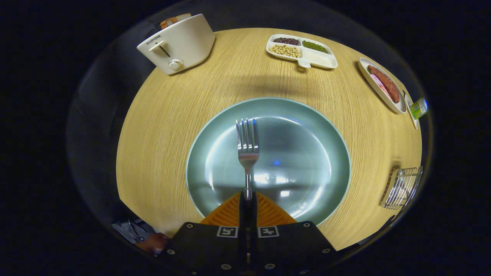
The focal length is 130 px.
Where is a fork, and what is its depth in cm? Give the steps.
Location: (247, 141)
Edges: (239, 160), (257, 158)
Span in the image = sqrt((257 - 239)**2 + (160 - 158)**2) = 18 px
True span ~ 2.3 cm
Depth = focal length * true span / span in the image = 130 * 2.3 / 18 = 16.6 cm
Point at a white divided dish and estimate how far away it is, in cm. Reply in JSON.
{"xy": [314, 58], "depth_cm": 17.9}
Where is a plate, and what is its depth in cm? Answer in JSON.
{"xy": [300, 171], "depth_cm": 15.5}
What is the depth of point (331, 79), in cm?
17.8
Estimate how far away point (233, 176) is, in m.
0.166
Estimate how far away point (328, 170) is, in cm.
14.4
